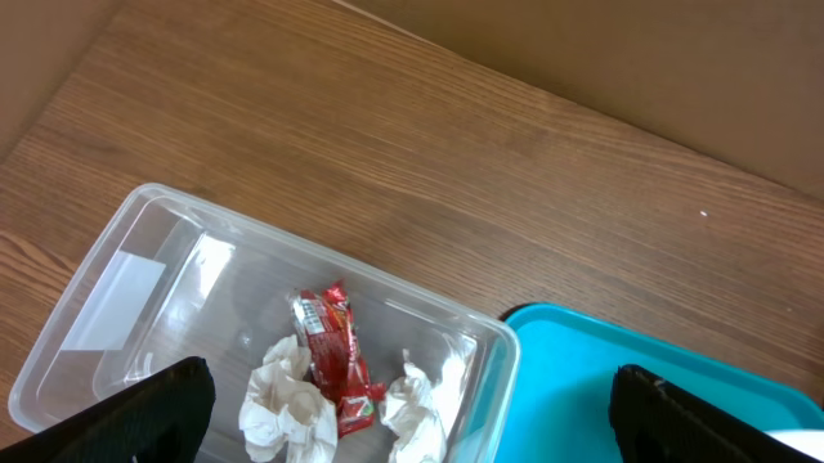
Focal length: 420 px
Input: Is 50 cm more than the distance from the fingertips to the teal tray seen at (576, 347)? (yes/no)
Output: Yes
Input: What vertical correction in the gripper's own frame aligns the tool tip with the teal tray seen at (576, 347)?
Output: Down: 19.6 cm
